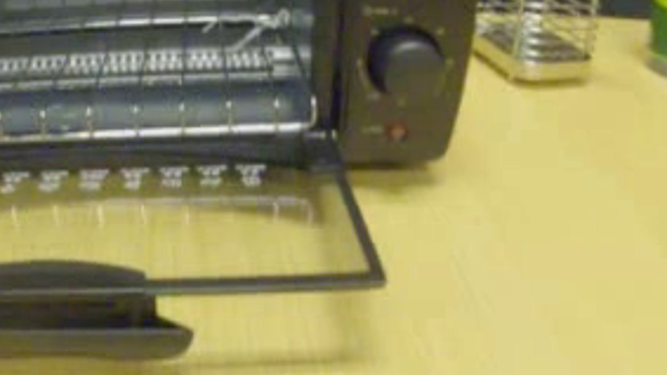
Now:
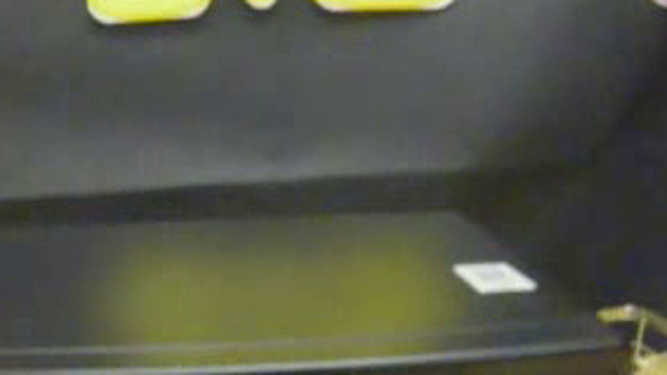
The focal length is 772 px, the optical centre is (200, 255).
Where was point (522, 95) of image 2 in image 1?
out of view
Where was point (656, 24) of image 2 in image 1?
out of view
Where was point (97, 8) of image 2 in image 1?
out of view
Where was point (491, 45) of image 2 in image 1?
out of view
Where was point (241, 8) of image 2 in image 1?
out of view
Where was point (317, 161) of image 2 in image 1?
out of view
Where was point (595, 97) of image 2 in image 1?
out of view
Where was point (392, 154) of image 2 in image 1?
out of view
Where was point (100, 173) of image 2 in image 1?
out of view
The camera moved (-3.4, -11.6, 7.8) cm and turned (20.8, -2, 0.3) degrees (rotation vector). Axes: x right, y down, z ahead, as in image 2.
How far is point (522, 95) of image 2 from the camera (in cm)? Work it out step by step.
In image 1: out of view, so can't triangulate
Depth ≈ 66.8 cm
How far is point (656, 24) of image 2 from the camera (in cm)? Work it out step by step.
In image 1: out of view, so can't triangulate
Depth ≈ 65.7 cm
